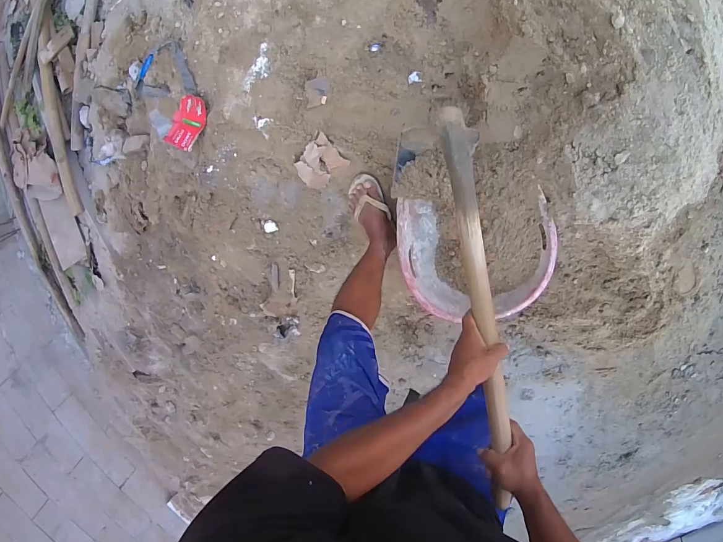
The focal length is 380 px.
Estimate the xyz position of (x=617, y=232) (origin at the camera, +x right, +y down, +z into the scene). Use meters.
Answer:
(0.687, -0.095, 0.856)

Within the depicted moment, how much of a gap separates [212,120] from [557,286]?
3.948ft

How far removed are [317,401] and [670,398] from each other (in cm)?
159.7

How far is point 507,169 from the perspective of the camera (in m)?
0.888

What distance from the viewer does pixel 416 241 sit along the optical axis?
1.054m

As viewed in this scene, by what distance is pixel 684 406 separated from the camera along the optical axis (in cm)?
124.3

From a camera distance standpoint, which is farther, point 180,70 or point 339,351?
point 180,70

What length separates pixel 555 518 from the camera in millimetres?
424

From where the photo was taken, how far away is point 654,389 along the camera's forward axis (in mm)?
1217

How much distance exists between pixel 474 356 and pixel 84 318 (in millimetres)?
1808

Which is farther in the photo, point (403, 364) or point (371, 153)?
point (403, 364)

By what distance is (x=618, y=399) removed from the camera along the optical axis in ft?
4.218

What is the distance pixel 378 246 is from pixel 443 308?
262mm

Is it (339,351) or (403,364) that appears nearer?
(339,351)

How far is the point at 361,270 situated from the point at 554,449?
1.356 metres

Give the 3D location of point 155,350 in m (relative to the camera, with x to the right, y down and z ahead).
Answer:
(-0.938, 0.370, 1.526)

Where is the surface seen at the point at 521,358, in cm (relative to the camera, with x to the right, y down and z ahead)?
(59.4, 33.9, 132.5)

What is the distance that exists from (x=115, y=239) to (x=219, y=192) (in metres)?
0.671

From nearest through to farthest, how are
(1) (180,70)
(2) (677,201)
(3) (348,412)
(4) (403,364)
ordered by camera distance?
(3) (348,412) → (2) (677,201) → (1) (180,70) → (4) (403,364)

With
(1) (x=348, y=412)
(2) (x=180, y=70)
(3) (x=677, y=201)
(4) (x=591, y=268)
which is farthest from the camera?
(4) (x=591, y=268)

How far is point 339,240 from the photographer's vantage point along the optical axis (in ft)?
3.884

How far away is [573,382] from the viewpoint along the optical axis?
4.392 feet

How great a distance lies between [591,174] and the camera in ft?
2.516
